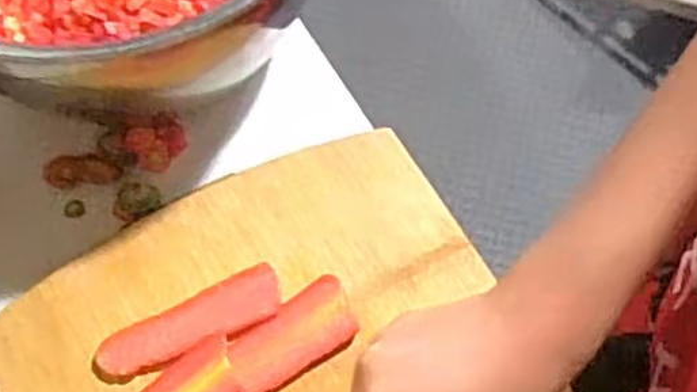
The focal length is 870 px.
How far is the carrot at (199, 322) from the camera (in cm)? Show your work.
Endpoints: (95, 372), (279, 282)
Physical size ≈ 11.5 cm
Apparent size = √((279 − 95)² + (372 − 282)²) = 205 px
Depth = focal length × physical size / apparent size = 870 × 11.5 / 205 = 48.8 cm
